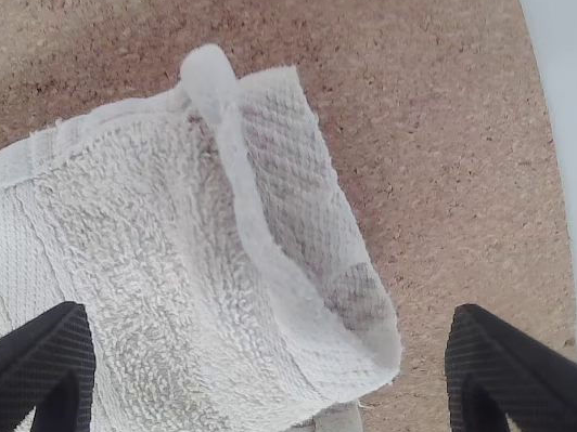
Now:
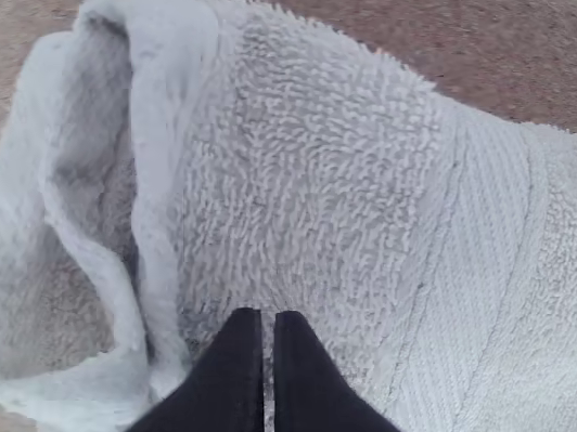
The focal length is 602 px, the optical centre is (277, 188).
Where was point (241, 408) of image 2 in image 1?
on the gripper
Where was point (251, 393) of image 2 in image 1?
on the gripper
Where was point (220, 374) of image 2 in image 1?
on the gripper
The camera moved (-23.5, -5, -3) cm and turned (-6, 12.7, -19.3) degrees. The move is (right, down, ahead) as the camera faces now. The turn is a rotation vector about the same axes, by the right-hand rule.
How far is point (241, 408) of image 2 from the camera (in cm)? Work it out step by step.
In image 1: it moves with the camera, so can't triangulate
Estimated depth ≈ 6.1 cm
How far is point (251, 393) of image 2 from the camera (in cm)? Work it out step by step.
In image 1: it moves with the camera, so can't triangulate
Estimated depth ≈ 7.0 cm
